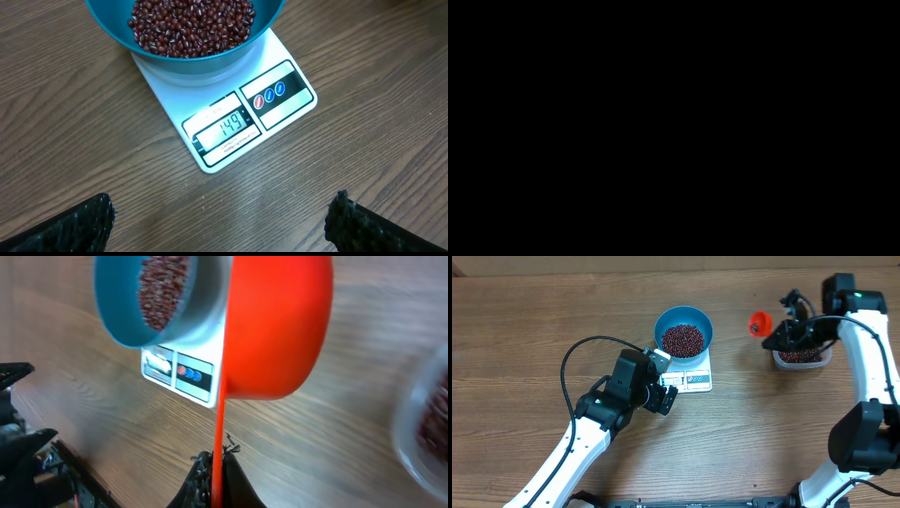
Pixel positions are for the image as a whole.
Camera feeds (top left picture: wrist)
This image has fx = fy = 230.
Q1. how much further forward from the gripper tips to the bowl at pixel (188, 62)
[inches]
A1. 4

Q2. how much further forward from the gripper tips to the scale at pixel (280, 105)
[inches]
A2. 6

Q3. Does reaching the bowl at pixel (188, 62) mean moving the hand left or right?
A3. left

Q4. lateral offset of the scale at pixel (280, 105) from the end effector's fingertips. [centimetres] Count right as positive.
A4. +6

